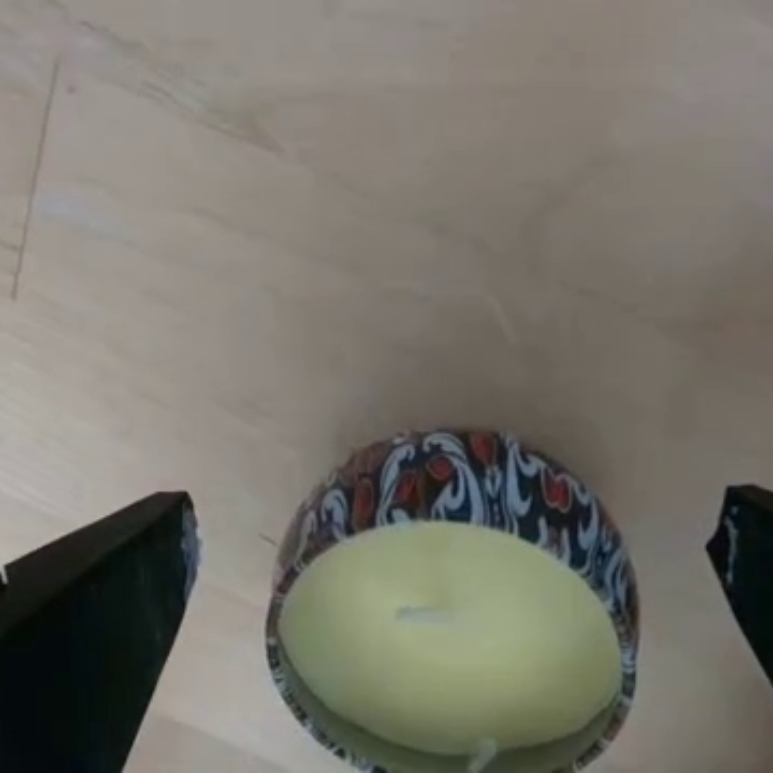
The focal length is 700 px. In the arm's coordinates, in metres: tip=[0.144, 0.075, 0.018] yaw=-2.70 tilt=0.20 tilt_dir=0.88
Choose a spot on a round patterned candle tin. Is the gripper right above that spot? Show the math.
Round patterned candle tin: pixel (454, 475)
Going straight down, the gripper lands at: (452, 511)
Offset right in the image ≈ -0.001 m
Offset up in the image ≈ 0.006 m
Image right, in the arm's axes = (cos(yaw), sin(yaw)) = (cos(-2.70), sin(-2.70)) = (-0.904, -0.427)
Image up, in the arm's axes = (-sin(yaw), cos(yaw)) = (0.427, -0.904)
Move = offset right × image right + offset up × image up = -0.001 × (-0.904, -0.427) + 0.006 × (0.427, -0.904) = (0.003, -0.005) m
Target = tip + move = (0.144, 0.075) + (0.003, -0.005) = (0.147, 0.070) m
Distance to move = √(0.003² + (-0.005)²) = 0.006 m
Lined up (within 0.02 m)? 0.006 < 0.02, so yes
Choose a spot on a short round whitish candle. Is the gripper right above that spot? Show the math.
Short round whitish candle: pixel (454, 615)
Going straight down, the gripper lands at: (452, 511)
Offset right in the image ≈ 0.002 m
Offset up in the image ≈ -0.015 m
Image right, in the arm's axes = (cos(yaw), sin(yaw)) = (cos(-2.70), sin(-2.70)) = (-0.904, -0.427)
Image up, in the arm's axes = (-sin(yaw), cos(yaw)) = (0.427, -0.904)
Move = offset right × image right + offset up × image up = 0.002 × (-0.904, -0.427) + (-0.015) × (0.427, -0.904) = (-0.008, 0.013) m
Target = tip + move = (0.144, 0.075) + (-0.008, 0.013) = (0.136, 0.088) m
Distance to move = √((-0.008)² + 0.013²) = 0.015 m
Lined up (within 0.02 m)? 0.015 < 0.02, so yes
